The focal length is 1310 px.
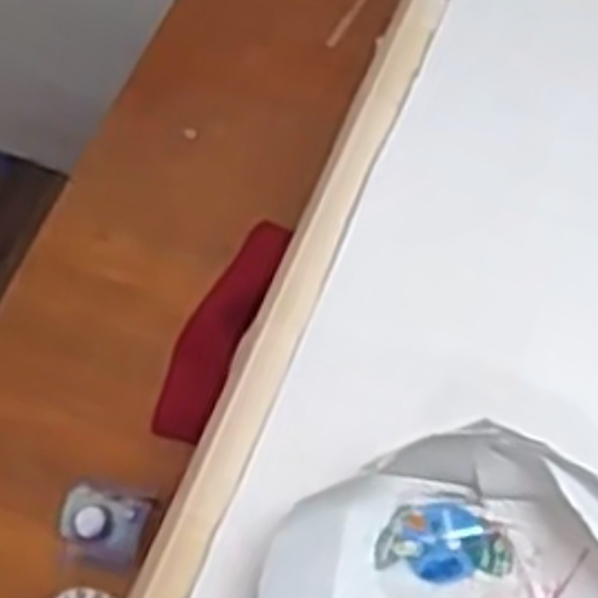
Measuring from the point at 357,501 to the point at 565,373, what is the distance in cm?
11.5

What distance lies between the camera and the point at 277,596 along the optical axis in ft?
1.870

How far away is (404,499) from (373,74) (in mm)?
233

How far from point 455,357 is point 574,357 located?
0.184 ft

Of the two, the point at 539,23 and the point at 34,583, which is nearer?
the point at 539,23

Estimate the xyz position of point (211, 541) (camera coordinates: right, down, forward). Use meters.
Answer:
(-0.038, 0.106, 0.587)

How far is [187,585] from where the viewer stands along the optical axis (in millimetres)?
580

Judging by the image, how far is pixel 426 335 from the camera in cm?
61.8

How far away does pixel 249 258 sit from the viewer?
32.03 inches

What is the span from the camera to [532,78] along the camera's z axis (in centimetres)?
67.2

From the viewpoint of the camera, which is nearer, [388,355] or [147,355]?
[388,355]

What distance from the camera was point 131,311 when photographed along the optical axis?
0.812 m

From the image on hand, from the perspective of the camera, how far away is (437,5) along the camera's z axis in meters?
0.700

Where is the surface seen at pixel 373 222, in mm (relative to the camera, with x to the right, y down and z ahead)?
(37, -38, 643)

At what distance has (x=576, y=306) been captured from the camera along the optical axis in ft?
2.027

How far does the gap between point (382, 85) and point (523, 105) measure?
7.5cm

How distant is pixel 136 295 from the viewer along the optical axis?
0.818 m

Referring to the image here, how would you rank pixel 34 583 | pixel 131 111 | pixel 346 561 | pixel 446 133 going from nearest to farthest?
pixel 346 561
pixel 446 133
pixel 34 583
pixel 131 111

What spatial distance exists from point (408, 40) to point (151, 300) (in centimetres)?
23.7

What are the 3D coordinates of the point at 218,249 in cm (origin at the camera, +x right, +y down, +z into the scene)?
(-5.0, -3.2, 83.4)

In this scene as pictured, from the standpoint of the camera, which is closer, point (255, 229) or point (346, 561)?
point (346, 561)

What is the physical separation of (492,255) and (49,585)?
31.6 centimetres

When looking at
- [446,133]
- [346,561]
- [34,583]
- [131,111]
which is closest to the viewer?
[346,561]
